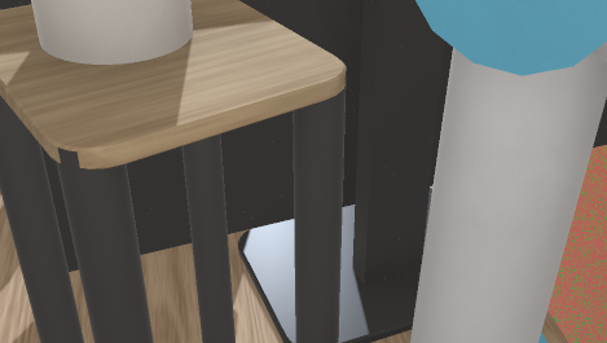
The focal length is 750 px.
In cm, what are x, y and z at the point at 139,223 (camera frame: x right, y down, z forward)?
(-11.7, 3.7, 55.1)

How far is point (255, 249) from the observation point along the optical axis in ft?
2.220

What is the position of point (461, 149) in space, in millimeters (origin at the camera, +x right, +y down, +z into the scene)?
(55, -8, 255)

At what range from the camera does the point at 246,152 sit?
553mm

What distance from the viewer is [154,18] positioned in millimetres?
287

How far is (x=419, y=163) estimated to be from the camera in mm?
585

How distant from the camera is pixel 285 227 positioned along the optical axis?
2.308 ft

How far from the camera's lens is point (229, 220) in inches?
22.83

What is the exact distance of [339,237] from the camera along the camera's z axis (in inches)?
13.00

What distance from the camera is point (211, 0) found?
0.349 m

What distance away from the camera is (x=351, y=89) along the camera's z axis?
1.831ft

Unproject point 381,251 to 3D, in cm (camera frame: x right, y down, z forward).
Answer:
(6.5, 6.7, 62.0)
